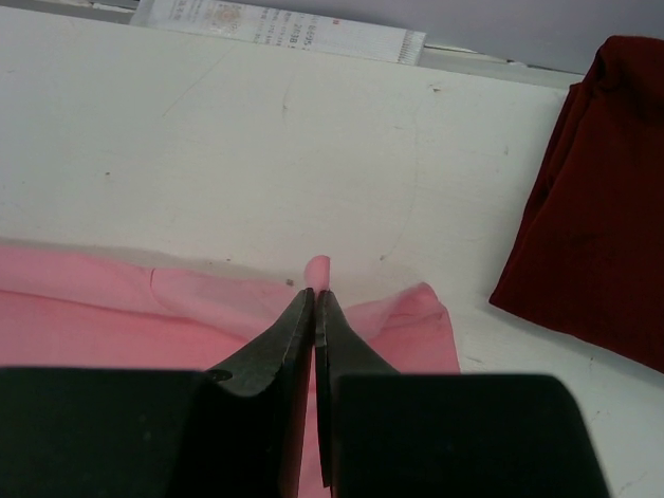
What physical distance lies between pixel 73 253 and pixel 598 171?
402 millimetres

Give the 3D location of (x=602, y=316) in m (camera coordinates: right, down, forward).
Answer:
(0.156, 0.039, 0.235)

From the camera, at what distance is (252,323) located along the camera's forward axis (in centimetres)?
30.1

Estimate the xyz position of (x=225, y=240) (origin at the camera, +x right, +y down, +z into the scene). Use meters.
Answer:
(-0.087, -0.007, 0.341)

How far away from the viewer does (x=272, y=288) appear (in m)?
0.319

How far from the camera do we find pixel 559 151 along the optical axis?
270 millimetres

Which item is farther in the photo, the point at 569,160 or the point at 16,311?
the point at 16,311

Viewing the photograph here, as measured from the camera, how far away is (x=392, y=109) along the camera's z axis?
0.358 m

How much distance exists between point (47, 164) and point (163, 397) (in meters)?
0.458

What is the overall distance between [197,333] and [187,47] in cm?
29.1

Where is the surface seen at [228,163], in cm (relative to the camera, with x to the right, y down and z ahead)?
(-9.1, -7.5, 36.5)

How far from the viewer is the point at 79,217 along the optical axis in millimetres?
371

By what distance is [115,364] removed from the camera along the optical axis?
32.1cm

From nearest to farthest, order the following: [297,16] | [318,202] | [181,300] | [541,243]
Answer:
[541,243]
[181,300]
[318,202]
[297,16]

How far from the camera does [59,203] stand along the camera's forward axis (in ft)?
1.245

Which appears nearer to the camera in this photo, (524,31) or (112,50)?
(524,31)

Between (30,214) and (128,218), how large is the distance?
10.3 centimetres

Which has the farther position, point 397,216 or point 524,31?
point 524,31

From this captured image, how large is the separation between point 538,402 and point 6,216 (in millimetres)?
477

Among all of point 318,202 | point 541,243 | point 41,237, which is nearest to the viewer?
point 541,243

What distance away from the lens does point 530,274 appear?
0.249 meters

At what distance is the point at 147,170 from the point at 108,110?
9.0cm

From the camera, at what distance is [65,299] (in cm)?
33.9
